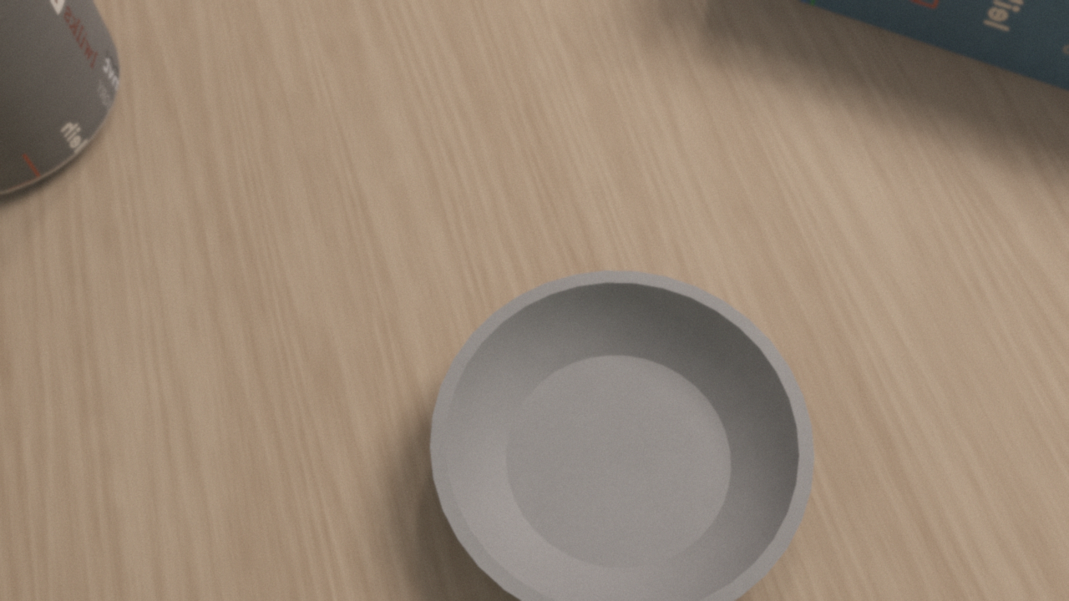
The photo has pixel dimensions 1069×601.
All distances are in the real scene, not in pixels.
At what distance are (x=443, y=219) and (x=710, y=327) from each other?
0.070m

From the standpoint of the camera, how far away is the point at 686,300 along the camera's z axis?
0.240 m

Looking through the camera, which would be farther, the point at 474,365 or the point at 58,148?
the point at 58,148

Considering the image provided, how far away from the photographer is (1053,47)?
0.274 meters

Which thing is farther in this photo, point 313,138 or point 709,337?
point 313,138

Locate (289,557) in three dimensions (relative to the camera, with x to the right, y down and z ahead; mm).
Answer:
(-50, 53, 230)

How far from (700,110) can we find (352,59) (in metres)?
0.091

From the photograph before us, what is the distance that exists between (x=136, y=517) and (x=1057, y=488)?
7.59 inches

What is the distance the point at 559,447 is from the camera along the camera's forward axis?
0.775 feet

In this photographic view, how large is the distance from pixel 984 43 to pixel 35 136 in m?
0.232

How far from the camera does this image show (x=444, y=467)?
0.729 ft

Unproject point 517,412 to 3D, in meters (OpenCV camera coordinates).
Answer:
(-0.004, 0.024, 0.240)

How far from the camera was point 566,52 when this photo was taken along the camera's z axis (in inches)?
11.50

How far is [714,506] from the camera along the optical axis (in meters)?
0.230

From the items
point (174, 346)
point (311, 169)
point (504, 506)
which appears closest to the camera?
point (504, 506)

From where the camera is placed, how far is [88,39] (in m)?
0.264

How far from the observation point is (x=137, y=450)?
241 mm
